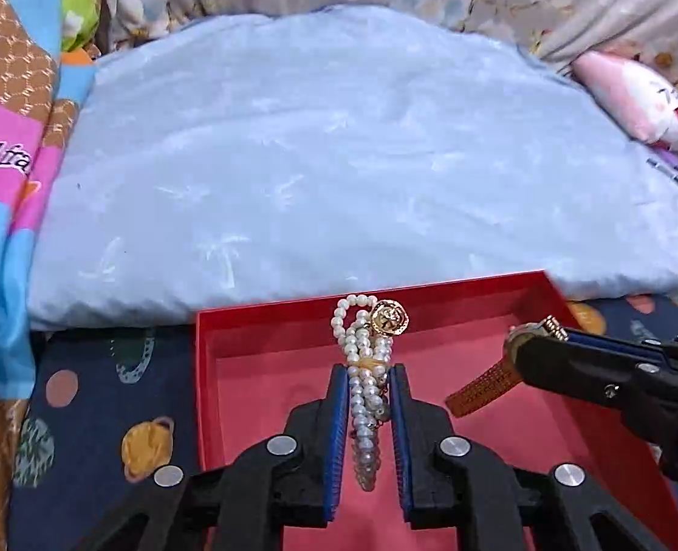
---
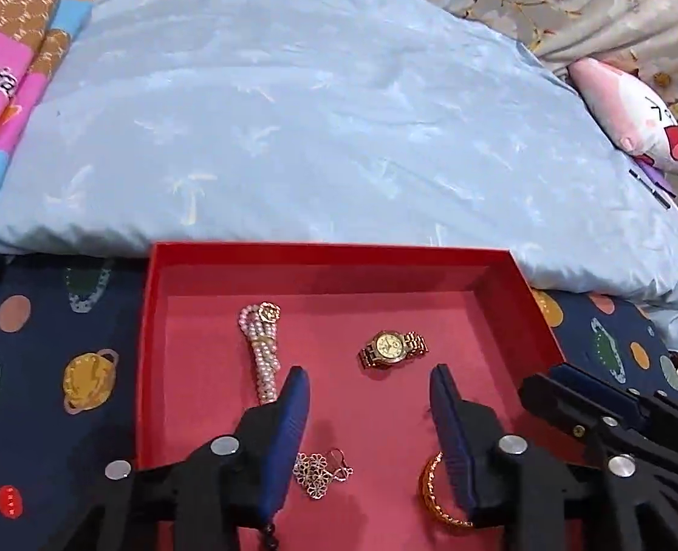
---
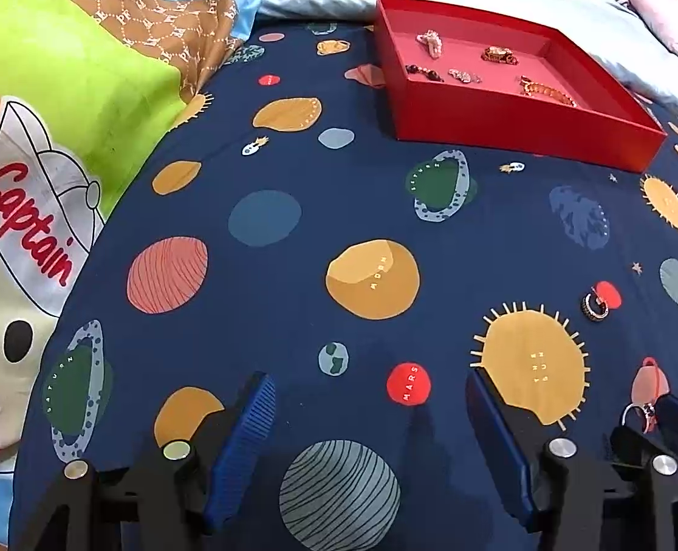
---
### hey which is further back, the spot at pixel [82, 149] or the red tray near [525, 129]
the red tray near [525, 129]

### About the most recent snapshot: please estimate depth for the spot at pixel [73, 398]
14.1 centimeters

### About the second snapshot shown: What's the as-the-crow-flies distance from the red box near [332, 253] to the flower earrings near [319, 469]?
12.2 centimeters

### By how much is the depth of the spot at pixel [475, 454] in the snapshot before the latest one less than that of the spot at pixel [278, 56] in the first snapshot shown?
49.8 centimeters

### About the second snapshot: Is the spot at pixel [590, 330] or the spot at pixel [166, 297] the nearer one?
the spot at pixel [166, 297]

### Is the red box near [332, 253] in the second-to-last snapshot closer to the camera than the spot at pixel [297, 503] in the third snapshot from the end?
nope

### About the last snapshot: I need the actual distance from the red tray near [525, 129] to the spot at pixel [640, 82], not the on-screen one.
38.6 centimeters

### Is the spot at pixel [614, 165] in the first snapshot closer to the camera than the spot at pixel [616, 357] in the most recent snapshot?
nope

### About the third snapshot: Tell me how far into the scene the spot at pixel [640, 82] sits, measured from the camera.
36.3 centimeters

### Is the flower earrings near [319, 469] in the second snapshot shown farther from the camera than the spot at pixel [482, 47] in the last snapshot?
nope

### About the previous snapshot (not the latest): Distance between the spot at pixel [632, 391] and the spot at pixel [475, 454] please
14.0 centimeters

